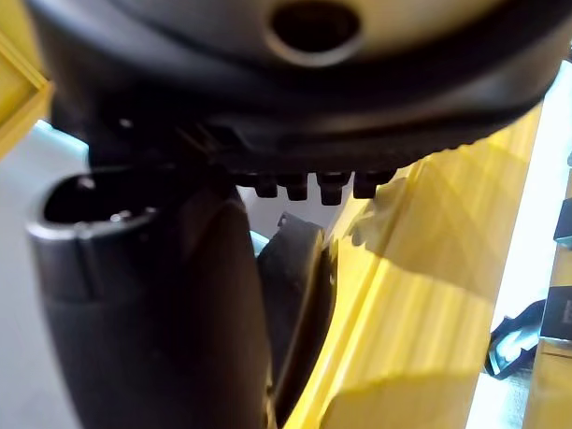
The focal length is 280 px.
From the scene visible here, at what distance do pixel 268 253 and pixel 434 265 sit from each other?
0.209 feet

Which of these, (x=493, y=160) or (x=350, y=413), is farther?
(x=493, y=160)

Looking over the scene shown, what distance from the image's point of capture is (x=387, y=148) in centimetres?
6.2

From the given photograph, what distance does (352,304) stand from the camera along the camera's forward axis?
0.324 ft

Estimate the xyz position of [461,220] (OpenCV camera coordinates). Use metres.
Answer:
(0.072, 0.002, 0.115)

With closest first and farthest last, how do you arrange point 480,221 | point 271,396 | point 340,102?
point 340,102
point 271,396
point 480,221

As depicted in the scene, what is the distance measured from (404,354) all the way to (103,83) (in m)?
0.113

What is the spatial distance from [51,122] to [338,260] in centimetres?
9.7

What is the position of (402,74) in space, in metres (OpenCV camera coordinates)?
(0.021, -0.025, 0.050)

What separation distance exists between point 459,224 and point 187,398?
11.3 cm

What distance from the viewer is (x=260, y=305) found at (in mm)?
74

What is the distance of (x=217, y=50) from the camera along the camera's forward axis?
51 mm

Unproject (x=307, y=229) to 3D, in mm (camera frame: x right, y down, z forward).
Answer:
(9, 6, 115)

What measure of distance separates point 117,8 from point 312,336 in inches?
3.88

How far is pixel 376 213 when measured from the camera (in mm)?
112

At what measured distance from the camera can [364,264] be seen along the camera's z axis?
4.14 inches

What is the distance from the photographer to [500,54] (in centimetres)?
4.9

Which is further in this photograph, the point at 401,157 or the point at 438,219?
the point at 438,219

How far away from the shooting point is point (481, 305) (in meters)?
0.105

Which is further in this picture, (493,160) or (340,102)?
(493,160)

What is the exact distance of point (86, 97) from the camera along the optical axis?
55 mm

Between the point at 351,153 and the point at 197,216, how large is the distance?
0.117 feet

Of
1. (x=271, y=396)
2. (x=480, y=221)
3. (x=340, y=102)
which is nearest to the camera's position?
(x=340, y=102)
